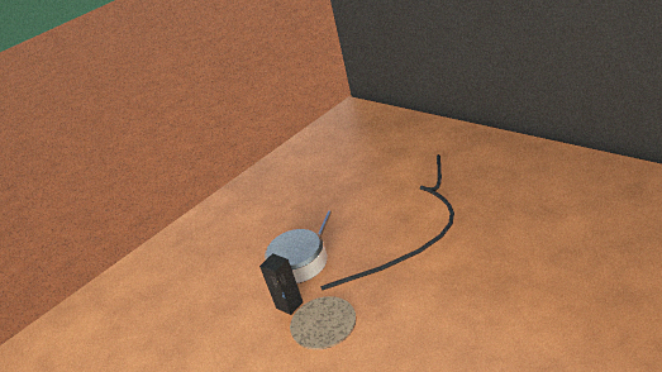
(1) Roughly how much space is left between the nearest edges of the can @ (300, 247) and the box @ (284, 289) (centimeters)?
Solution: 1.9 centimeters
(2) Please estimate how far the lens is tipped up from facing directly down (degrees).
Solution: 56 degrees
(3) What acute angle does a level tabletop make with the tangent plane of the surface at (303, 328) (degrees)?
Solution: 0 degrees
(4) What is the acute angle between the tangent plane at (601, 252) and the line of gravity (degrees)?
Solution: 90 degrees
